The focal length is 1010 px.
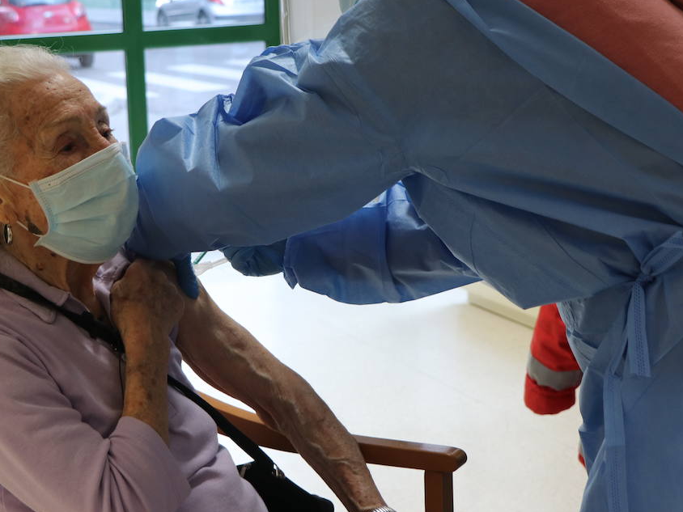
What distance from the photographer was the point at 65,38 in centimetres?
535

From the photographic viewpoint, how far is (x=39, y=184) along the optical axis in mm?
1351

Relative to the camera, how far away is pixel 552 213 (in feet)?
3.65

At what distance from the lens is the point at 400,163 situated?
1.15 m

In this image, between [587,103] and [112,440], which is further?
[112,440]

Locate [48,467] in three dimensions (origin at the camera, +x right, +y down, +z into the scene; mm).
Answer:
(-354, 256, 1212)

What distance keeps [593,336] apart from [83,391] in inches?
26.1

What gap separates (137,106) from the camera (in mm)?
5657

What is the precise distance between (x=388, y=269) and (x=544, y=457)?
1.67m

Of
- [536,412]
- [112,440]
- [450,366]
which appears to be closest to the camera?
[112,440]

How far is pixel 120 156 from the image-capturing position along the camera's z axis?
1.38 m

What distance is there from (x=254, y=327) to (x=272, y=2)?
2483 mm

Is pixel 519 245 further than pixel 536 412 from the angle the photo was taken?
No

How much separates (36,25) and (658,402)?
4.94 metres

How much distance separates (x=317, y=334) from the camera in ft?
13.4

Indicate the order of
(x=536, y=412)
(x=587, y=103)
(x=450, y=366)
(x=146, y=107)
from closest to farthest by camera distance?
(x=587, y=103)
(x=536, y=412)
(x=450, y=366)
(x=146, y=107)

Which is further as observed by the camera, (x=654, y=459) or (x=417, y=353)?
(x=417, y=353)

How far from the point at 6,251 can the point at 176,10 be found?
4530 millimetres

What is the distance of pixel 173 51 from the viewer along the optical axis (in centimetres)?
578

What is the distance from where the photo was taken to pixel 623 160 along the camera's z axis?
1.09 meters

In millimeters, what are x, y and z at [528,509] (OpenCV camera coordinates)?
(497, 674, 2736)

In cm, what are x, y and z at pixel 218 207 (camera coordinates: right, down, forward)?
(-15, -6, 122)

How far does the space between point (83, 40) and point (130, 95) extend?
404 mm
